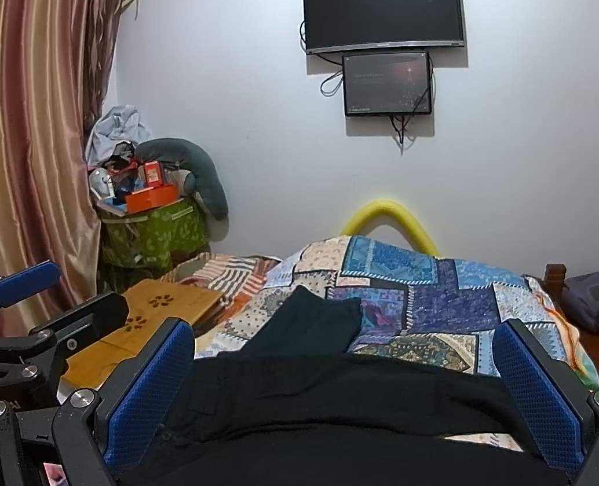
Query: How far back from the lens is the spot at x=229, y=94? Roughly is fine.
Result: Around 1.7 metres.
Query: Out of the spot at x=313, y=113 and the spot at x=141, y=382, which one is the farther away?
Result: The spot at x=313, y=113.
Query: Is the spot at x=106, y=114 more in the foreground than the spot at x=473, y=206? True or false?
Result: False.
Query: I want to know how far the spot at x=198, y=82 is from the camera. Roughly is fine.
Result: Around 1.8 metres.
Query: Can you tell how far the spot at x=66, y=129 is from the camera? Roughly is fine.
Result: Around 1.5 metres.
